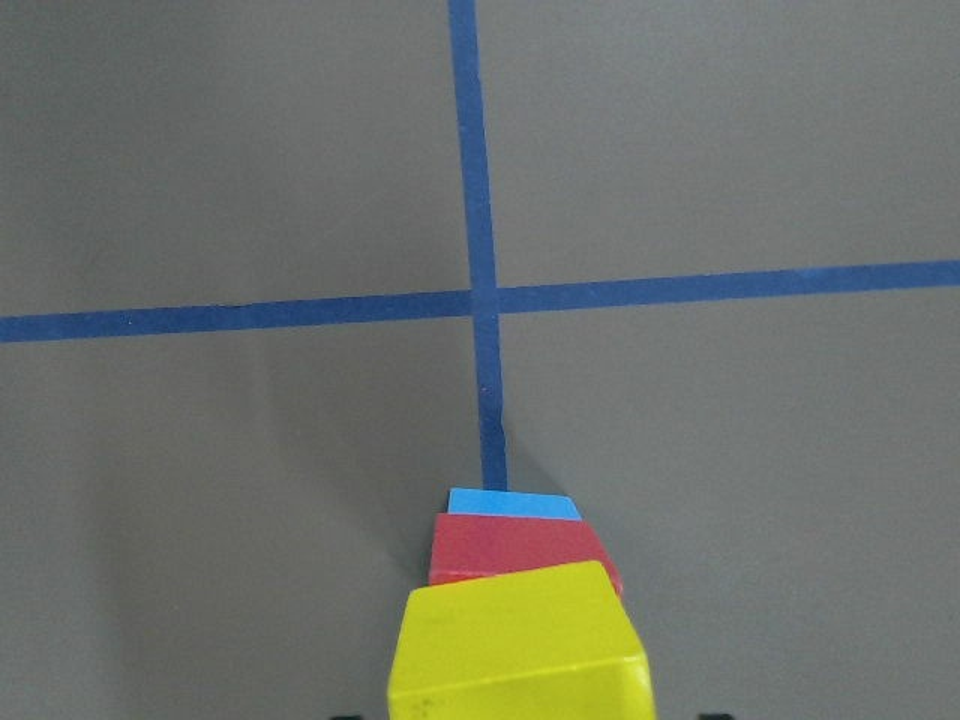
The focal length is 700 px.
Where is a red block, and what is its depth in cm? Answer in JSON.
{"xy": [474, 546], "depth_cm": 19.9}
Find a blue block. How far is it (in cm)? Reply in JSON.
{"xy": [468, 501], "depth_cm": 25.8}
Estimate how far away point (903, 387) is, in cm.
27.1
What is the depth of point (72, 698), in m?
0.282
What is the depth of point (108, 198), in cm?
26.3
